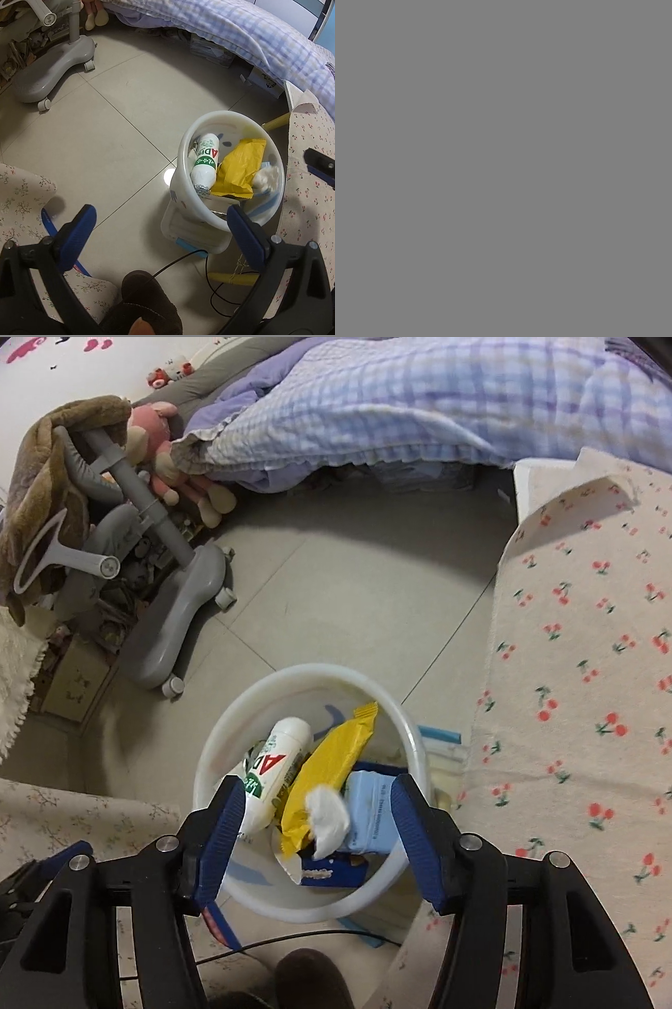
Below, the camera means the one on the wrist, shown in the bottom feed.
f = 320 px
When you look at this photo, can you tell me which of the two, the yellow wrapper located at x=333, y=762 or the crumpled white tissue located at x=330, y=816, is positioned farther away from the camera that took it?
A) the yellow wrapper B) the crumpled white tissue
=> A)
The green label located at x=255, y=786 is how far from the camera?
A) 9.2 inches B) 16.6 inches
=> A)
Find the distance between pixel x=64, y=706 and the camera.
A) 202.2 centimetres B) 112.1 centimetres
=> B)
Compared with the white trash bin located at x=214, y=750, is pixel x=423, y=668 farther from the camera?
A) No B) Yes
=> B)
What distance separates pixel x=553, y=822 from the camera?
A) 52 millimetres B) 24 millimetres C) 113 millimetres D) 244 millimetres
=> C)
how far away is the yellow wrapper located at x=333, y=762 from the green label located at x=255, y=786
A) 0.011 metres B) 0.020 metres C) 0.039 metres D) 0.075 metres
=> D)
